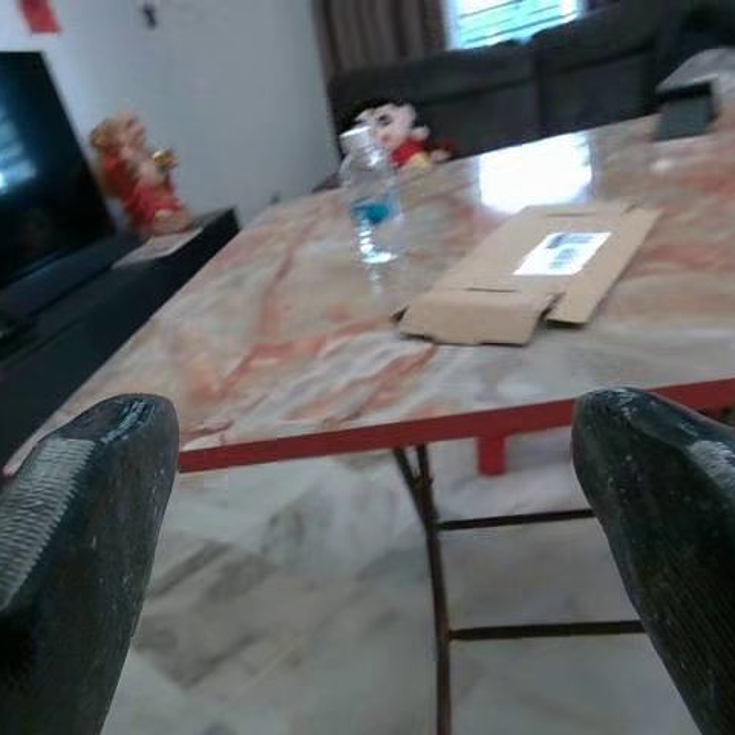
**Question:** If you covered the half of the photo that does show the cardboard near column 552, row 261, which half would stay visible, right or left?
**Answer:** Left

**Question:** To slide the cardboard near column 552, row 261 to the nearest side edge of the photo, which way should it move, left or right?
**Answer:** Right

